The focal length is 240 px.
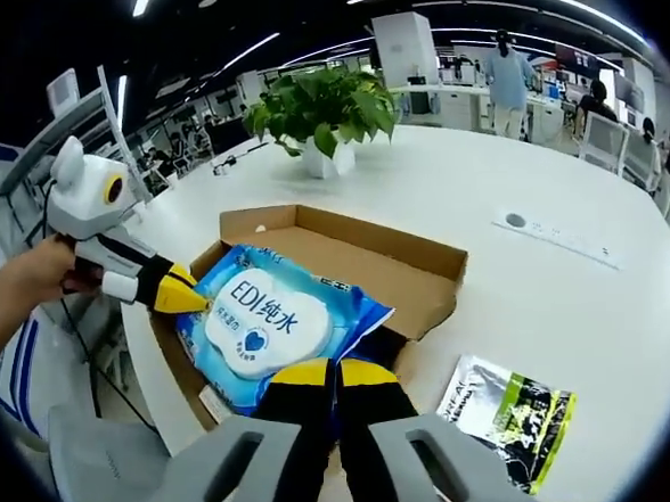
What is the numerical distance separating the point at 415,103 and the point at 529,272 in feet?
15.507

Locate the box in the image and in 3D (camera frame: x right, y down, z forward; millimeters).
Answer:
(367,252), at (46, 2, 339)

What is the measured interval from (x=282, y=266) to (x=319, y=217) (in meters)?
0.224

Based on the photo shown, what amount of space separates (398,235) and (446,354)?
0.164m

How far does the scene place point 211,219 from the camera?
0.619m

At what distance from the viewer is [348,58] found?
180.89 inches

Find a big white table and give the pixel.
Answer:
[561,291]

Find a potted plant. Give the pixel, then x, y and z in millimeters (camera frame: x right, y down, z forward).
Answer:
[321, 104], at (-28, -316, 448)

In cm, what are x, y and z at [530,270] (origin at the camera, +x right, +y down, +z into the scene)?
(28.0, 2.7, 26.0)

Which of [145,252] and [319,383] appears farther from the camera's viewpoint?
[145,252]

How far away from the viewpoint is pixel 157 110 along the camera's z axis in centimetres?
413.6

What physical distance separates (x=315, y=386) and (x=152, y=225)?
1.010 metres

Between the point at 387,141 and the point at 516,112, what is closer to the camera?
the point at 387,141

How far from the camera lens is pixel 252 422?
0.181ft

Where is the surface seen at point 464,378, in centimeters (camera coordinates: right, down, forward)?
(13.1, 12.9, 19.3)

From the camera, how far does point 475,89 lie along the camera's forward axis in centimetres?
220.2

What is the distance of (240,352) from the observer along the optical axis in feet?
0.455

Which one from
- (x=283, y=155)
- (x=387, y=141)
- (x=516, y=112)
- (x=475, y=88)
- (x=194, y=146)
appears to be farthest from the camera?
(x=194, y=146)

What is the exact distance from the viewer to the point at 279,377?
3.41 inches

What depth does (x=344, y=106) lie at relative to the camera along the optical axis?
1.521 ft
